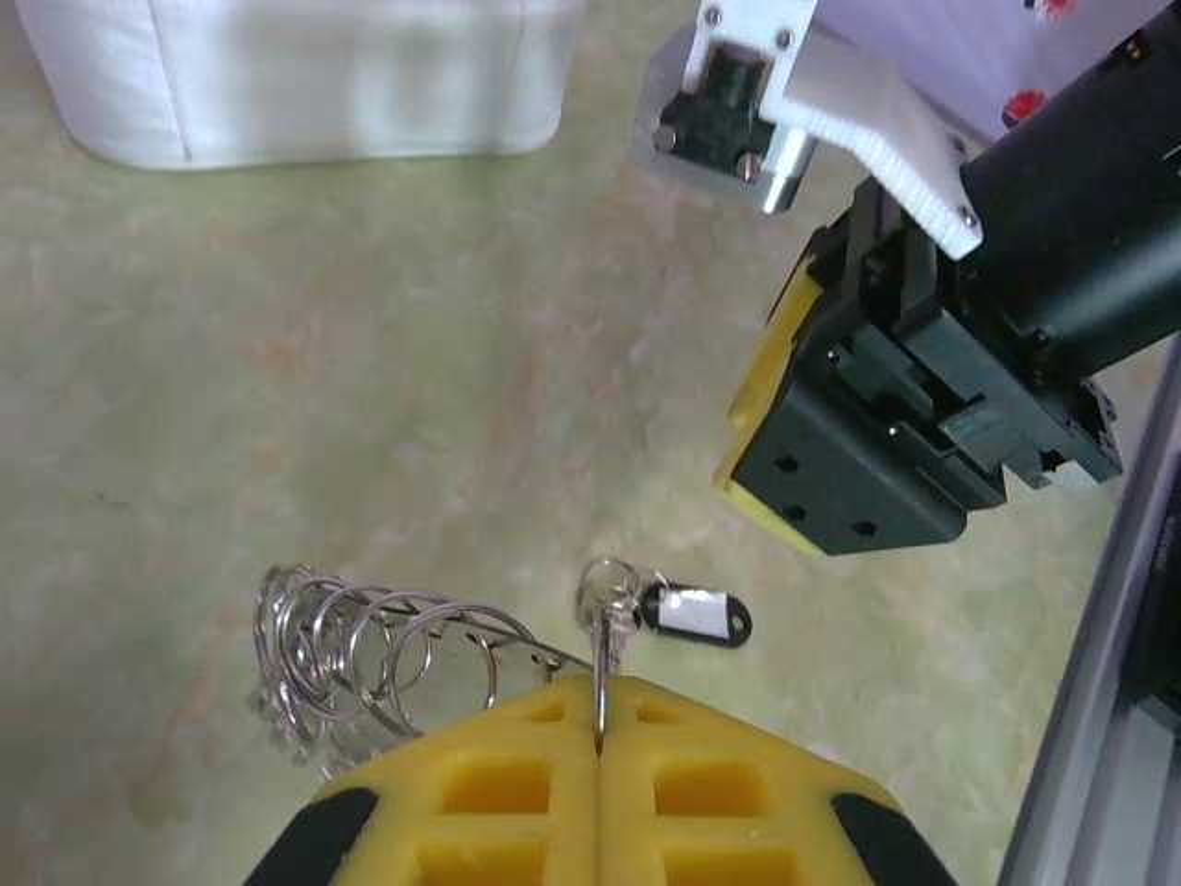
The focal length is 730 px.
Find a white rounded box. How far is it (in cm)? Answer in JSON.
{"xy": [167, 83], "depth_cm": 30.5}
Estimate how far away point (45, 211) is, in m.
0.311
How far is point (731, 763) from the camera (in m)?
0.071
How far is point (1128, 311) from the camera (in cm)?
14.4
